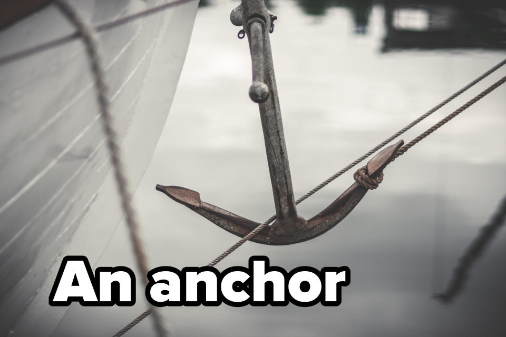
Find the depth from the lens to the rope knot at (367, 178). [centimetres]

157.6 centimetres from the camera.

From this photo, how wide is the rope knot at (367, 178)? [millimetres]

Somewhere near 67 millimetres.

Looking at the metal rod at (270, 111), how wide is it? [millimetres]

My estimate is 44 millimetres.

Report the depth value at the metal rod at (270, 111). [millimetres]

Maybe 1509 millimetres.

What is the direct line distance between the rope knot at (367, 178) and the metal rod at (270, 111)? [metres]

My estimate is 0.286 metres.

